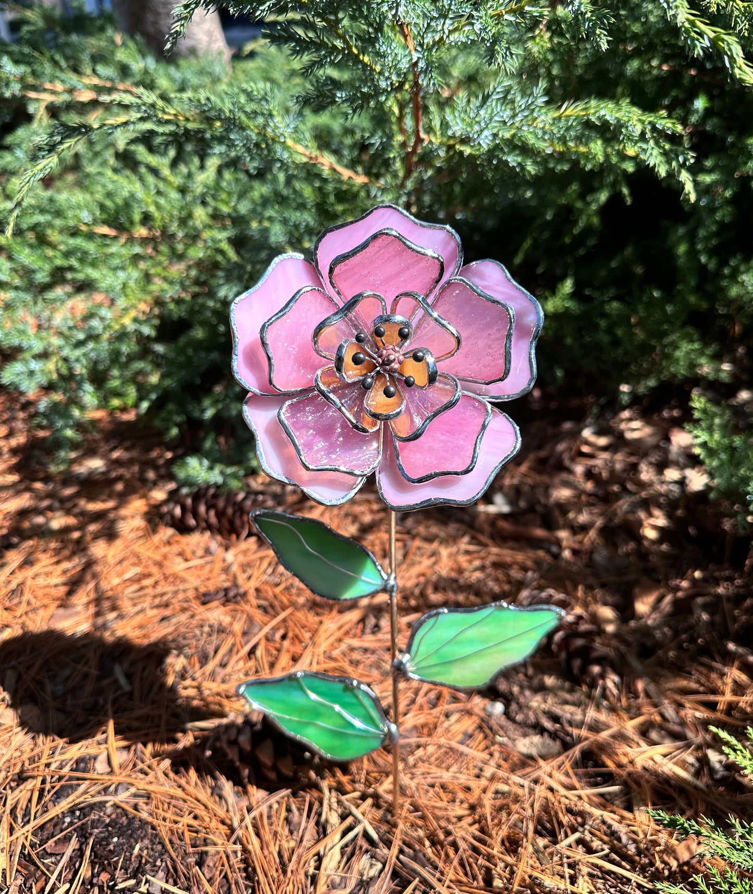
Question: The pine cone seen at <213, 511> to the metal stem seen at <393, 657>, how far?
[1] 153 mm [2] 235 mm
Answer: 2

Question: Is it the case that the point at <575, 582> lies farther from the camera than the point at <7, 408>?
[1] Yes [2] No
Answer: 2

Question: Please report the distance between the lens and the metal stem seen at <393, 657>.
[1] 372 mm [2] 587 mm
Answer: 1

Question: How far off is the green glass leaf seen at <475, 642> from whoever took this picture?
[1] 369 mm [2] 170 mm [3] 801 mm
Answer: 1

Question: Which would the camera see as farther away: the pink glass petal seen at <387, 221> or the pine cone seen at <213, 511>?
[1] the pine cone [2] the pink glass petal
Answer: 1

